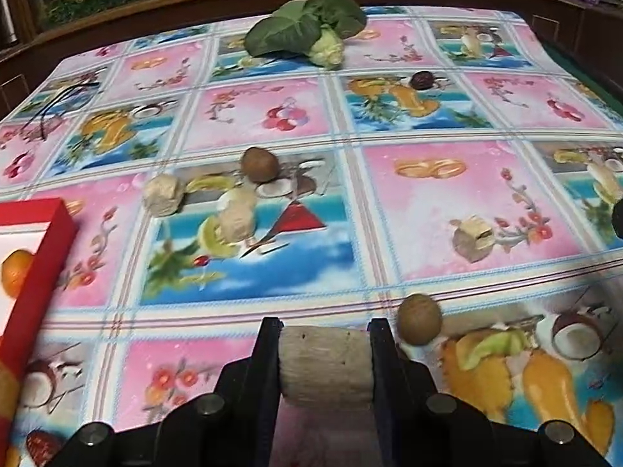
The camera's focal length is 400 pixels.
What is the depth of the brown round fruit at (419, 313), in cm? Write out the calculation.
Real span ≈ 2.3 cm
Endpoints: (419, 293), (419, 345)
Apparent span = 345 - 293 = 52 px
Depth = focal length * real span / apparent span = 400 * 2.3 / 52 = 17.7 cm
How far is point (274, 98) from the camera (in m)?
0.365
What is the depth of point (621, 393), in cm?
14.1
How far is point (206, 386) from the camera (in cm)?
16.4
